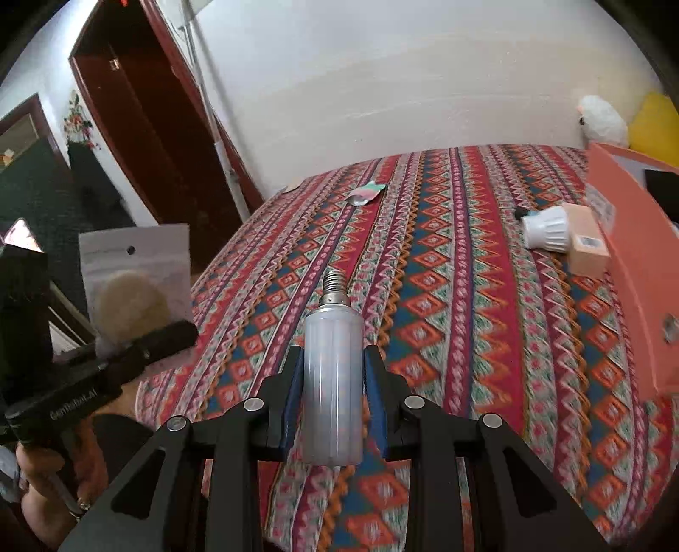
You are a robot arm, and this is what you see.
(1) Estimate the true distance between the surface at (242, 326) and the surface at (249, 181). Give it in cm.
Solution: Somewhere around 75.9 cm.
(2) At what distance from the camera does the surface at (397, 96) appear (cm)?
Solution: 62.9 cm.
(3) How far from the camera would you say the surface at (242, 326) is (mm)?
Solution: It's 405 mm away.
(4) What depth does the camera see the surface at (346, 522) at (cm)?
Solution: I'd estimate 17.7 cm.
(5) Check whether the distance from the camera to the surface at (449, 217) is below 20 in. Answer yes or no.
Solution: Yes
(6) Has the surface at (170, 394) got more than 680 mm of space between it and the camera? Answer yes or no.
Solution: No
